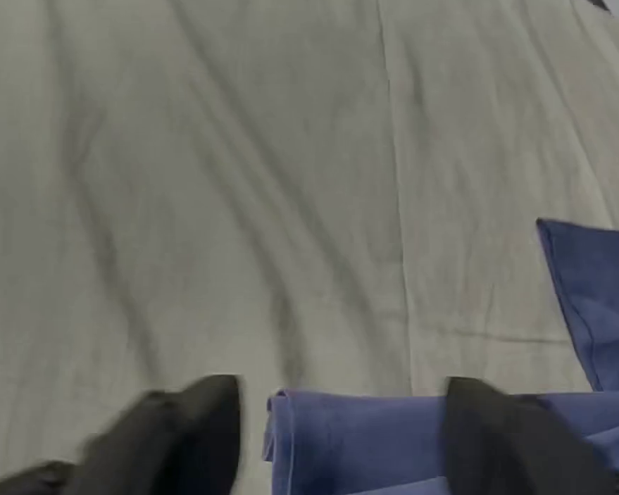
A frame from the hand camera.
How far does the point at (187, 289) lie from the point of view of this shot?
19.7 cm
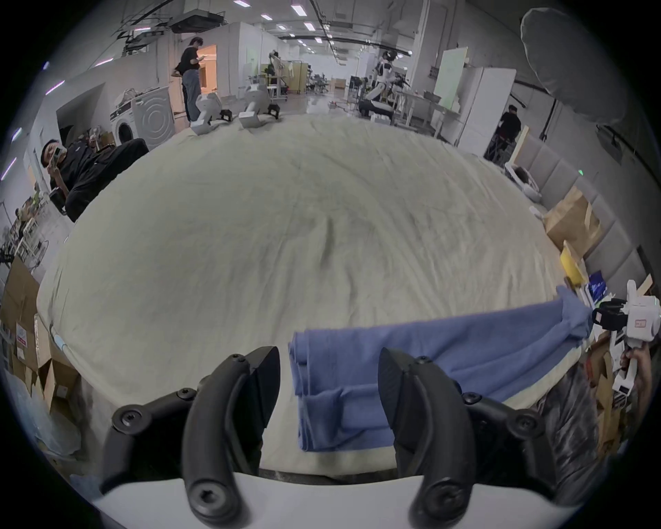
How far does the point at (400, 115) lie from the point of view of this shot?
334.9 cm
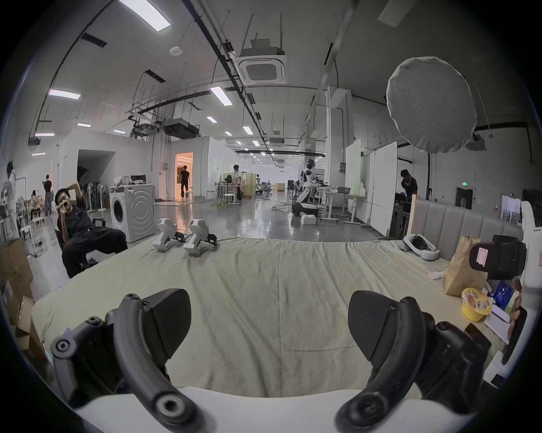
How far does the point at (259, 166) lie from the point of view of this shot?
715.6 cm
